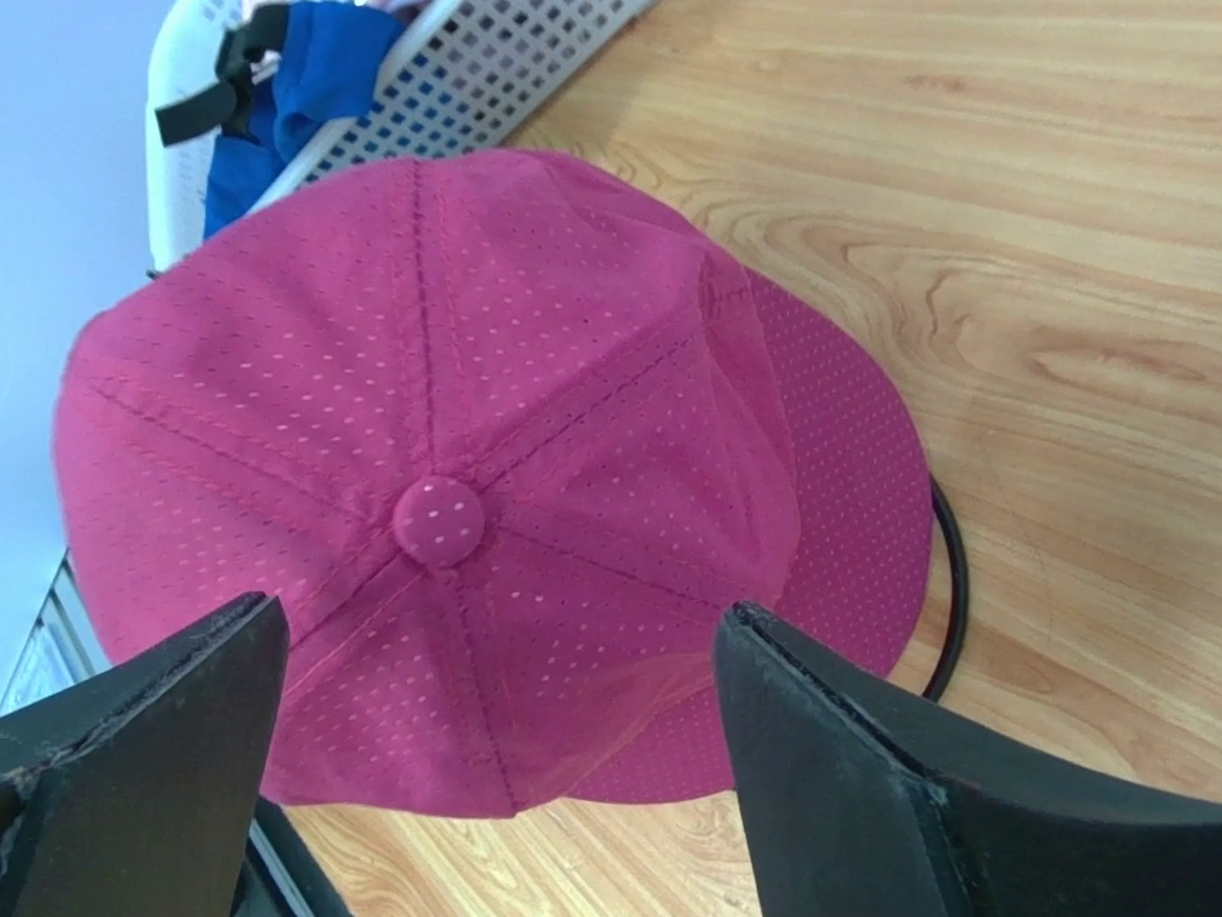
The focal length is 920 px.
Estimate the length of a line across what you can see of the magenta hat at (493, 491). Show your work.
True span ~ 13.8 cm
Edges: (463, 157), (523, 808)
Span in pixels = sqrt((523 - 463)**2 + (808 - 157)**2) = 654 px
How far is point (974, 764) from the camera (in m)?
0.079
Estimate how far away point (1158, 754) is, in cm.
25.3
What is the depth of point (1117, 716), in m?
0.261
